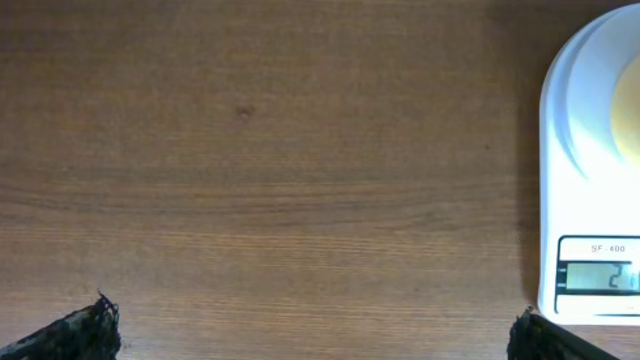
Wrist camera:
Input: Can you tell how far pixel (x=1, y=65) is from the camera? No need to be exact.
Output: I'd say 0.32 m.
Input: Depth reading at pixel (x=52, y=287)? No need to be exact.
Output: I'd say 0.31 m.
Input: Find the real distance, not the image one, between pixel (x=498, y=260) and pixel (x=52, y=287). No need to be exact.
Output: Roughly 0.33 m in a straight line.
Input: how about pixel (x=365, y=95), is it farther than 0.7 m from the camera
Output: no
Input: Say the depth of pixel (x=498, y=260). No need to be exact.
Output: 0.31 m from the camera.
